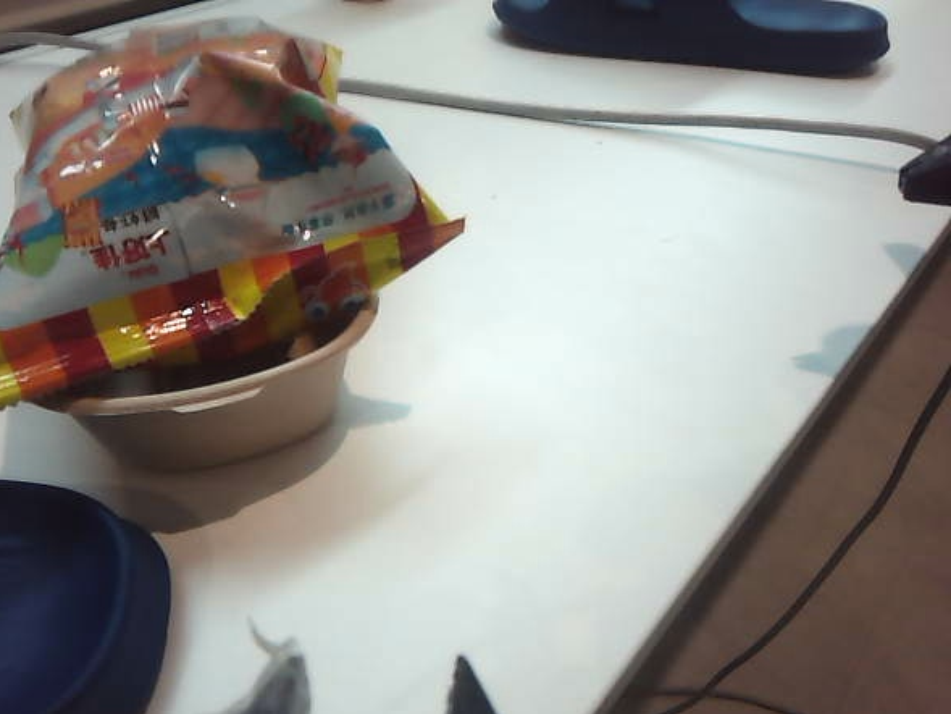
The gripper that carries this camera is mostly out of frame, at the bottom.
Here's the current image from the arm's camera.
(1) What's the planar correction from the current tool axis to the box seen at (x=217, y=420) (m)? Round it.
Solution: 0.06 left, 0.03 down
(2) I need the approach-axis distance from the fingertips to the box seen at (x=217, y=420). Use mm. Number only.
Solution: 118
